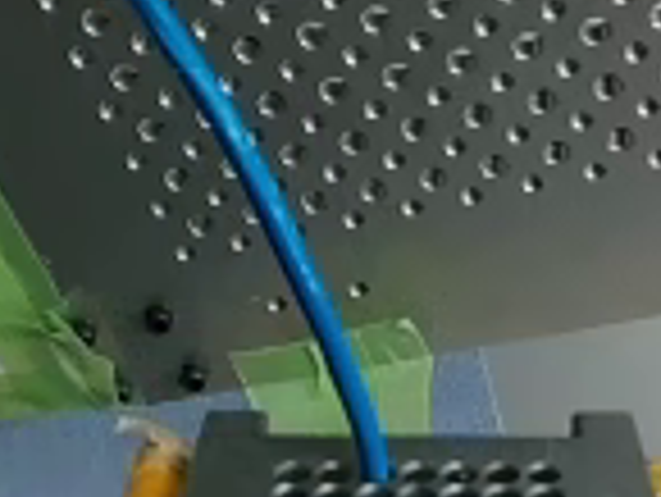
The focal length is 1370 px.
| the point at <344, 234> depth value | 45.5 centimetres |
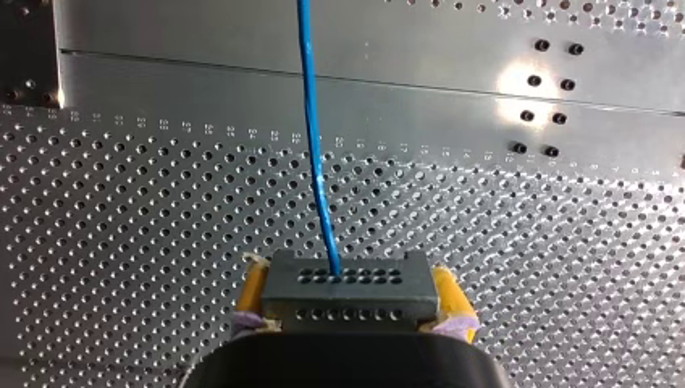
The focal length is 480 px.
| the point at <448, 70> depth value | 42.9 centimetres |
